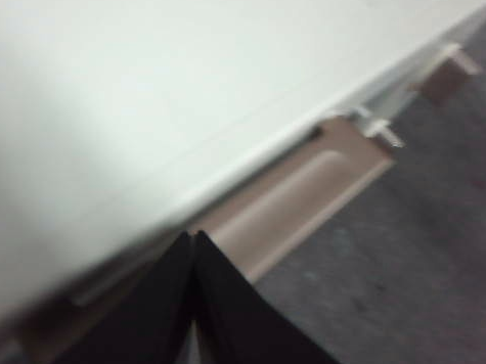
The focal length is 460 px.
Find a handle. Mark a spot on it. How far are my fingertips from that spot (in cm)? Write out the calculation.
Where the fingertips would meet: pixel (197, 243), depth ≈ 12.3 cm
Handle: pixel (299, 194), depth ≈ 15.7 cm
Ahead = object depth − fingertip depth = 15.7 − 12.3 = 3.4 cm
Right of the fingertips ≈ 3.5 cm
Down from the fingertips ≈ -0.8 cm
Straight-line distance = √(ahead² + right² + down²) = √(3.4² + 3.5² + (-0.8)²) = 4.9 cm
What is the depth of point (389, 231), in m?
0.382
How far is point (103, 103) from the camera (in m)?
0.148
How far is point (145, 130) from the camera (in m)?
0.145
